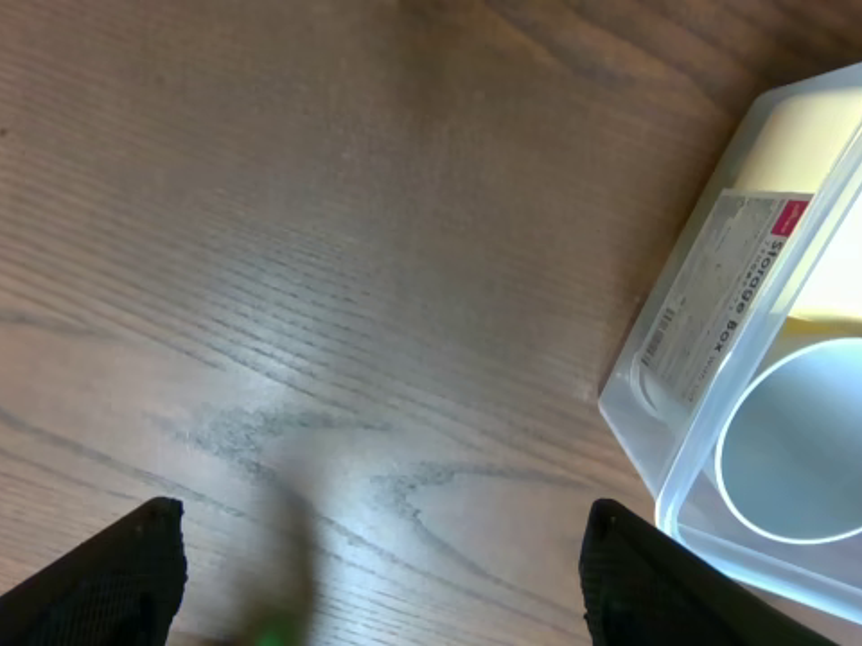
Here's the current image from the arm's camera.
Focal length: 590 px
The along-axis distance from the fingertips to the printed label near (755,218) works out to 134 mm.
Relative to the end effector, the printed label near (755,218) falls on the right.
